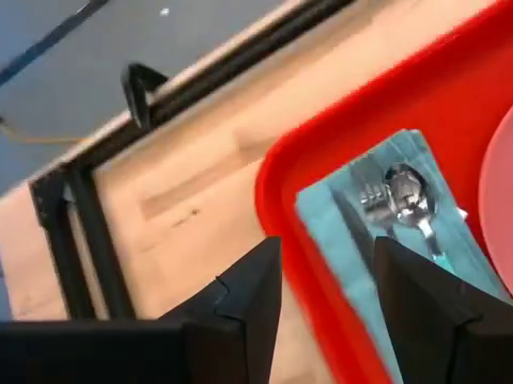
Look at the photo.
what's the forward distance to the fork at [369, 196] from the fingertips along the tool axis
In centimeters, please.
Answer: 19.8 cm.
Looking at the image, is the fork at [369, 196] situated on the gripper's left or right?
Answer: Right.
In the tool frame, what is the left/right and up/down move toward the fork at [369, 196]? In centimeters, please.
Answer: Right: 5.1 cm; down: 5.3 cm.
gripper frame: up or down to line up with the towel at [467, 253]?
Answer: Down.
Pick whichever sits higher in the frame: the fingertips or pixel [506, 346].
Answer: The fingertips.
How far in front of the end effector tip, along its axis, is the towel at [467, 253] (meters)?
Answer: 0.154 m.
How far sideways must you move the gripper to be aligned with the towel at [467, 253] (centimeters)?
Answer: Right: 12.6 cm.
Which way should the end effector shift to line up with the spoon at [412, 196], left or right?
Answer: Right.
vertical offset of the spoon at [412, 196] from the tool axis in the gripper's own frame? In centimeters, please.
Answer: Down: 5.0 cm.
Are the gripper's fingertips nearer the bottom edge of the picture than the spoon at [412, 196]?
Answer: Yes.
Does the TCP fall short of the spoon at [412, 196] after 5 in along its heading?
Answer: Yes.
